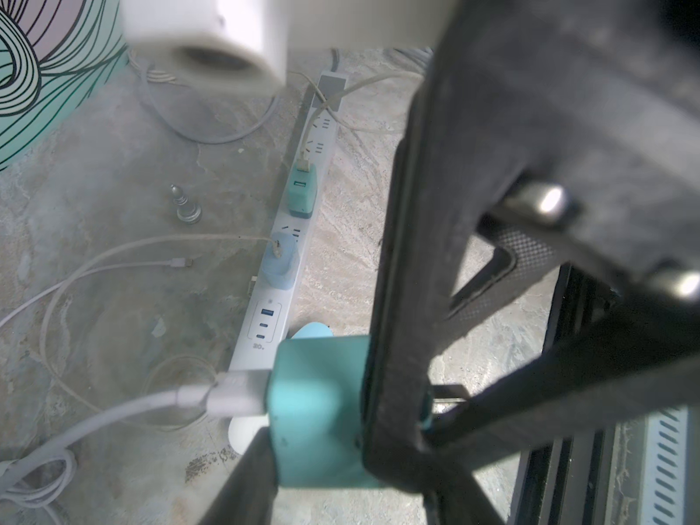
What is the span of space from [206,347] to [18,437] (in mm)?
183

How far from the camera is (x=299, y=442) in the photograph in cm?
7.2

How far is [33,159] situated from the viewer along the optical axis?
391 mm

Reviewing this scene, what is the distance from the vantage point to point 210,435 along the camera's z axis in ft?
0.939

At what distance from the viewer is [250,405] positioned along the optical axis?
3.01 inches

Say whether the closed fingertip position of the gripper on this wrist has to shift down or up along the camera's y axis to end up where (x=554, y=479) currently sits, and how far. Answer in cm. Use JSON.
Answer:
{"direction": "down", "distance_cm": 14.9}

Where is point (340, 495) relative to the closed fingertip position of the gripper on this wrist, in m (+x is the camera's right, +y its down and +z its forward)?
(-0.008, 0.155, 0.182)

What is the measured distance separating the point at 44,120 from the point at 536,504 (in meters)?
0.752

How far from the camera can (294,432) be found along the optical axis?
0.072 m

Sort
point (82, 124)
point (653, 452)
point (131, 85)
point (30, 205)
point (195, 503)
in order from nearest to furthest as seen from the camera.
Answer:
point (195, 503) < point (653, 452) < point (30, 205) < point (82, 124) < point (131, 85)

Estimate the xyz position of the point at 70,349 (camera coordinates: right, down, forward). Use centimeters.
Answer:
(-29.8, 8.6, 30.6)

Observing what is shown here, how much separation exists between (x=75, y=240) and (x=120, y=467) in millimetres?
251

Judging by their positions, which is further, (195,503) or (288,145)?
(288,145)

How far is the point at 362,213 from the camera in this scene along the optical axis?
396 millimetres

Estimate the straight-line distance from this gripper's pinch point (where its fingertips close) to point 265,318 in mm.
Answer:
223

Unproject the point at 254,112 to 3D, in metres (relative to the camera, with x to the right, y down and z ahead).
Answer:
(-0.147, -0.214, 0.452)

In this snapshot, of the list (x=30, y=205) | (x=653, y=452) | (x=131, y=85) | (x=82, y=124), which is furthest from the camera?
(x=131, y=85)

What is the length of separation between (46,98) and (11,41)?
2.51 inches

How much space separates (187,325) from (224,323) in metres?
0.040

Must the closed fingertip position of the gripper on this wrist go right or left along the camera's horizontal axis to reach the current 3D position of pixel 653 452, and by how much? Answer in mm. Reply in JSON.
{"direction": "right", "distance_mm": 315}

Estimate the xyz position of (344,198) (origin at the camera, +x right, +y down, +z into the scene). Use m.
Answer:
(-0.007, -0.081, 0.403)

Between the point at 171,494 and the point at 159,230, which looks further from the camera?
the point at 159,230

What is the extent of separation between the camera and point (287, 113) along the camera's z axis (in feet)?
1.491

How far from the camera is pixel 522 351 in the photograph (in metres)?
0.341

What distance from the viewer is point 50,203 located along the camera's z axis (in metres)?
0.369

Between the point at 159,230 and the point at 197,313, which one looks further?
the point at 159,230

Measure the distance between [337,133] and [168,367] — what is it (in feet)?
1.116
